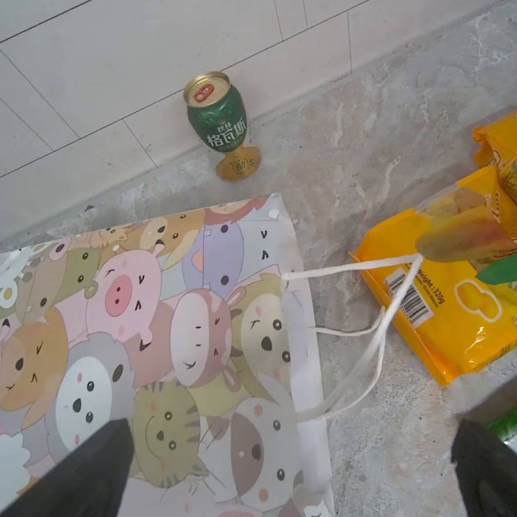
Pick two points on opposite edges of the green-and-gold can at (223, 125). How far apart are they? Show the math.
True span ≈ 5.6 cm
Edge pixels: (197, 134), (246, 118)
Span in pixels = √((246 − 197)² + (134 − 118)²) = 52 px
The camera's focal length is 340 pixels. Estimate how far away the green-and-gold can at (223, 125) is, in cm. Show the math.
Depth = focal length × true span ÷ span in pixels = 340 × 5.6 ÷ 52 = 36.6 cm
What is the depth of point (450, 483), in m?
0.267
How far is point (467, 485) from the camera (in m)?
0.087
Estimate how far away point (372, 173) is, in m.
0.418
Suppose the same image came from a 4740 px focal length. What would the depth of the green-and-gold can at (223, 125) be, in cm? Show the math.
Depth = focal length × true span ÷ span in pixels = 4740 × 5.6 ÷ 52 = 510.5 cm
